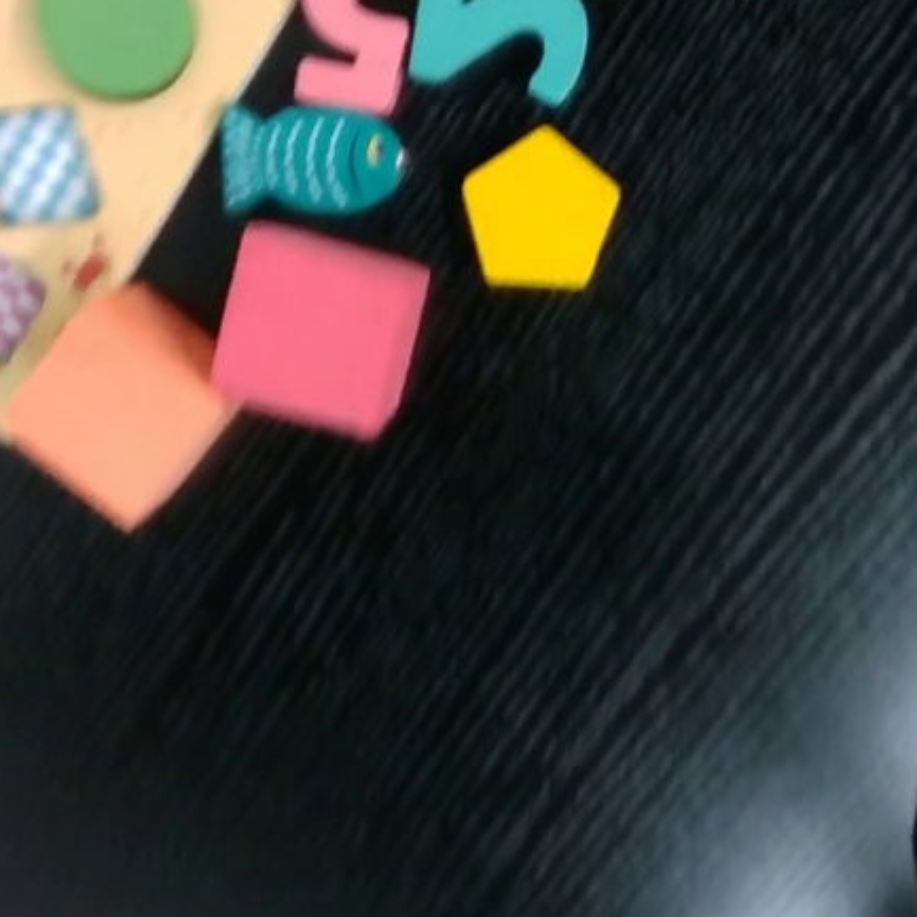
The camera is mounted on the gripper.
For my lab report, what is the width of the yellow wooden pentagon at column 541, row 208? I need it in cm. 3.2 centimeters.
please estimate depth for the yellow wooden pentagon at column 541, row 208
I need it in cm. 27.3 centimeters.
